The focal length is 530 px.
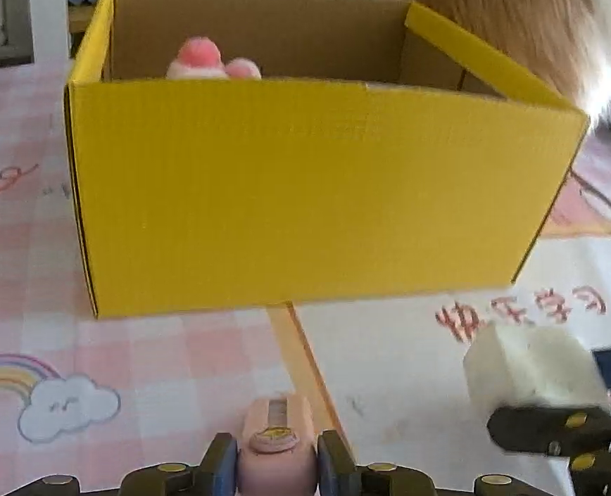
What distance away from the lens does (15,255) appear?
26.0 cm

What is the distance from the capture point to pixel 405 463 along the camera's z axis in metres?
0.201

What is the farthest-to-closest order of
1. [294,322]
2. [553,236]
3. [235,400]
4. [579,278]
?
[553,236] → [579,278] → [294,322] → [235,400]

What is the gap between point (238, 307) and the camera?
0.254 meters

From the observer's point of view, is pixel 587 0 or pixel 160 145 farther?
pixel 587 0

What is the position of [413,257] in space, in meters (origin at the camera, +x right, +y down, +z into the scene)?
(0.055, 0.004, 0.263)

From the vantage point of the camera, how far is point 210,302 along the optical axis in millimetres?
246

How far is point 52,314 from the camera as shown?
0.233 m

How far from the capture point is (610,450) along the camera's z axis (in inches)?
4.73

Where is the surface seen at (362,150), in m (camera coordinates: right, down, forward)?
(0.024, -0.040, 0.213)

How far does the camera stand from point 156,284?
23.0 cm

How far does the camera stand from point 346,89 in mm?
193

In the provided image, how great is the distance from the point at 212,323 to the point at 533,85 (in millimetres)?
215

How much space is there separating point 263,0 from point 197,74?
0.144 meters

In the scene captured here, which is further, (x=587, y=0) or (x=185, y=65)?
(x=587, y=0)

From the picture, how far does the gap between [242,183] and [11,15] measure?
1.678 feet

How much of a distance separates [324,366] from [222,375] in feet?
0.153

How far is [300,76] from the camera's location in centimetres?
39.9

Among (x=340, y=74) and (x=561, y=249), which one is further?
(x=340, y=74)

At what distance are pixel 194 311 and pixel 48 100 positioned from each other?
0.293 meters

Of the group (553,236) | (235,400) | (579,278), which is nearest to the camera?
(235,400)

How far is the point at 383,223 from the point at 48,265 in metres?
0.174

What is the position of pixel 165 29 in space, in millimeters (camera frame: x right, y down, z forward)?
(-98, -161, 349)
